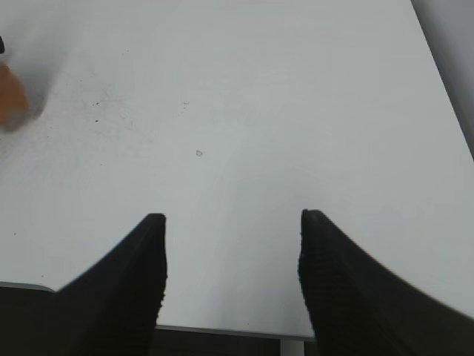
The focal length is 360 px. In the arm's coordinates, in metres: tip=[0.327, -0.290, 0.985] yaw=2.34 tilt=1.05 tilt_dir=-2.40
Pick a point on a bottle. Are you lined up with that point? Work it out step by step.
Bottle: pixel (11, 97)
Spot straight below the gripper: (214, 354)
Offset right in the image ≈ -0.233 m
Offset up in the image ≈ 0.254 m
Image right, in the arm's axes = (cos(yaw), sin(yaw)) = (cos(2.34), sin(2.34)) = (-0.696, 0.718)
Image up, in the arm's axes = (-sin(yaw), cos(yaw)) = (-0.718, -0.696)
Move = offset right * image right + offset up * image up = -0.233 * (-0.696, 0.718) + 0.254 * (-0.718, -0.696) = (-0.020, -0.344) m
New position = tip + move = (0.327, -0.290) + (-0.020, -0.344) = (0.307, -0.634) m
Distance to move = sqrt((-0.020)^2 + (-0.344)^2) = 0.345 m
Lined up (within 0.02 m)? 0.345 >= 0.02, so no
